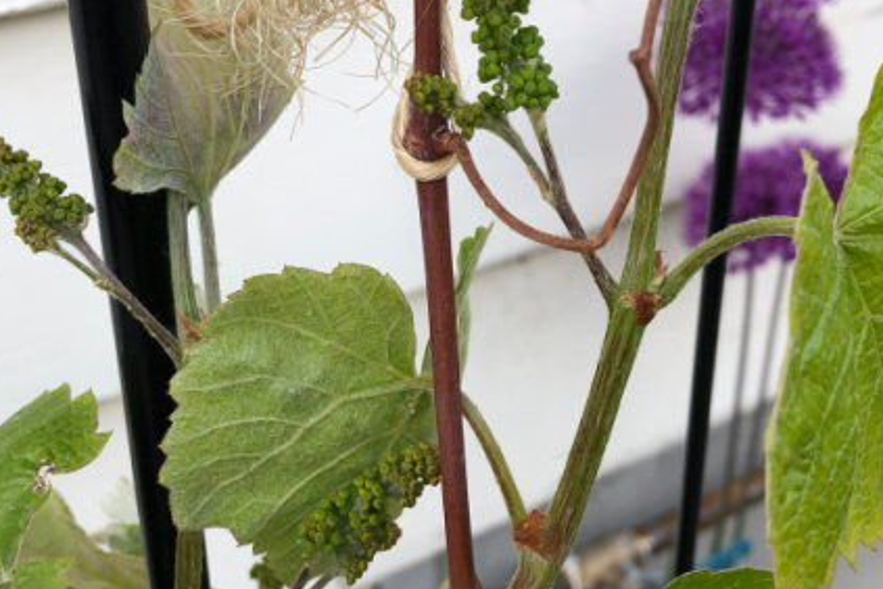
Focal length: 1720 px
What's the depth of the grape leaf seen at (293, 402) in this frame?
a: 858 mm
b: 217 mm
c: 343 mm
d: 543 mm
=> c: 343 mm
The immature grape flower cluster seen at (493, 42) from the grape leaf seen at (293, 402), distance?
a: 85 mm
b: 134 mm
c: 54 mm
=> a: 85 mm
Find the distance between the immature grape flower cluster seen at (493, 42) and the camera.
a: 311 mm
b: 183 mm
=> a: 311 mm
